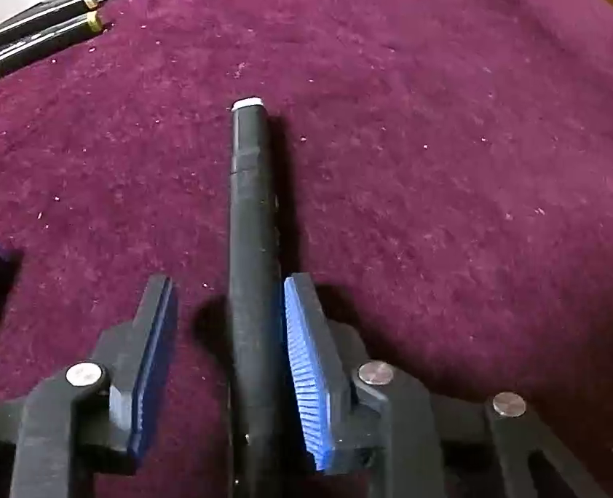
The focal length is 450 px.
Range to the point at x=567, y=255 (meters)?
It's roughly 0.122 m from the lens.
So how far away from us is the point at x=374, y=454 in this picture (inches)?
Somewhere near 2.8 in.
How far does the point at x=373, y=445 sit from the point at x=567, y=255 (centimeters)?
That's roughly 9.0 cm.
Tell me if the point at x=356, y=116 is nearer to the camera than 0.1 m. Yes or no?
no
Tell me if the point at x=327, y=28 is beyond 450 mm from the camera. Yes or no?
no
